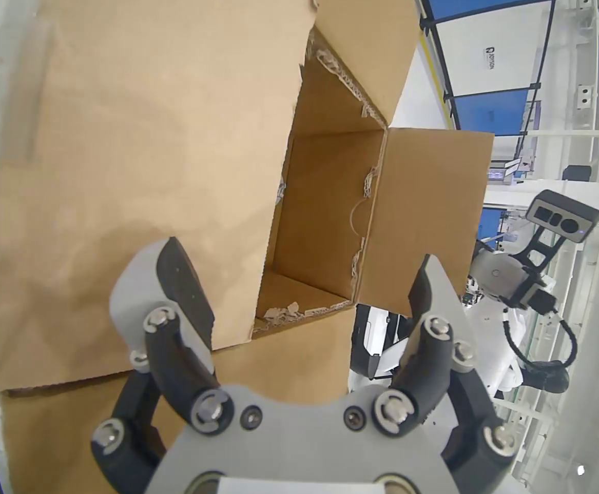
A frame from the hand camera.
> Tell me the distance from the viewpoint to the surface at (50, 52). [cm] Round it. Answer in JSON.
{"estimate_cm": 7}
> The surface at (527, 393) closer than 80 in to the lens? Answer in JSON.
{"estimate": false}
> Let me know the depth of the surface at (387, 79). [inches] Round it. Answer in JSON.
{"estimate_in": 10}
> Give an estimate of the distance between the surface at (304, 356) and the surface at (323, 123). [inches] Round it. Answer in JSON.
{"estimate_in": 11}
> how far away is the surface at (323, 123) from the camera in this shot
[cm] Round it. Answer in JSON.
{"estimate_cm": 33}
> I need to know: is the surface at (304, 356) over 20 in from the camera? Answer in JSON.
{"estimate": false}
